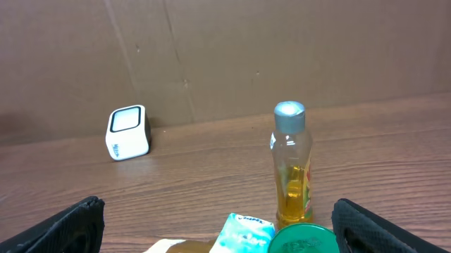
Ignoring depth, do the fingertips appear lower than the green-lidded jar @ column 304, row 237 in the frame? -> No
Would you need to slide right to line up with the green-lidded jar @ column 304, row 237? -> Yes
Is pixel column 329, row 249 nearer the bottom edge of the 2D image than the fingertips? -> Yes
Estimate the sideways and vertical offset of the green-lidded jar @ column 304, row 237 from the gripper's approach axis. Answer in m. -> right by 0.068, then down by 0.094
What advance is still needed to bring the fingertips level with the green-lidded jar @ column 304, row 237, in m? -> 0.063
